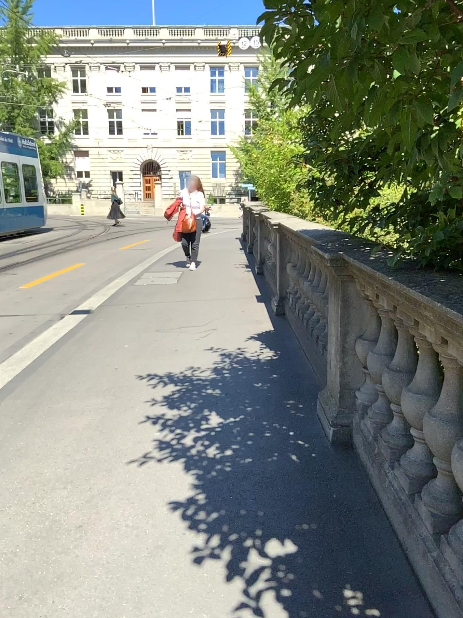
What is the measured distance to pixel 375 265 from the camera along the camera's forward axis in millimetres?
2308

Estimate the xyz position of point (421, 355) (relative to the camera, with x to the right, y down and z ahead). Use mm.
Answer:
(741, 182, 2152)

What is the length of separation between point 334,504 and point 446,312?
131cm

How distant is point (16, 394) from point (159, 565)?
7.63ft

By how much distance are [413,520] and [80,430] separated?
208 centimetres

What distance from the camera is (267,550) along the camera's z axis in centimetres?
214

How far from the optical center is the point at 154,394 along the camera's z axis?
12.9ft

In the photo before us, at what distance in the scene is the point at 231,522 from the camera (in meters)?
2.34

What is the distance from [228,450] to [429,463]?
1.19 meters

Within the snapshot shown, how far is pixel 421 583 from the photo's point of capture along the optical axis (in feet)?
6.28

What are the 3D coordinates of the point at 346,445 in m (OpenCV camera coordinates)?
(0.62, 0.73, 2.95)

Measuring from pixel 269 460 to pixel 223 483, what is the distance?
1.05 ft

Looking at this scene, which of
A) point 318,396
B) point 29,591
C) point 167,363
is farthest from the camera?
point 167,363

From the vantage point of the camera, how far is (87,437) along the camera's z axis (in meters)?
3.27

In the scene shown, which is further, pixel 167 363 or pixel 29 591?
pixel 167 363

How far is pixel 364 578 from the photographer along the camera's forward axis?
1981 millimetres

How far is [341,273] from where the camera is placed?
2990mm

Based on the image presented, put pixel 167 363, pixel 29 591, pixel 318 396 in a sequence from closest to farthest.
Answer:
pixel 29 591 < pixel 318 396 < pixel 167 363

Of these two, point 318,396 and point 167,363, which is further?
point 167,363

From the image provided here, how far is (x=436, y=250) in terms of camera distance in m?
2.09

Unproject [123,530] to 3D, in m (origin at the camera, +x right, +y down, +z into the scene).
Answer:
(-0.45, 0.93, 2.33)

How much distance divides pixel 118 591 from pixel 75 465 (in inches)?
41.8
